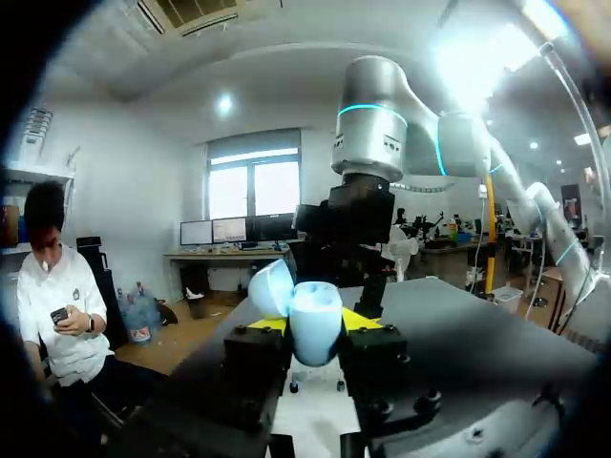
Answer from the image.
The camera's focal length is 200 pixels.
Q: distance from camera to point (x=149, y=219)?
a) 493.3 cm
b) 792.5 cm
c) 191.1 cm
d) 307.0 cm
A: c) 191.1 cm
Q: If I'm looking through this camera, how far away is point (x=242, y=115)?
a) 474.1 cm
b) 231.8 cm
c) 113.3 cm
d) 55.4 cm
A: b) 231.8 cm
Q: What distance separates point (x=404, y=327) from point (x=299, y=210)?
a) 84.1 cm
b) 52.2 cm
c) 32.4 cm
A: c) 32.4 cm
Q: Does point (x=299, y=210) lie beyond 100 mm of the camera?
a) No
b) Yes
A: b) Yes
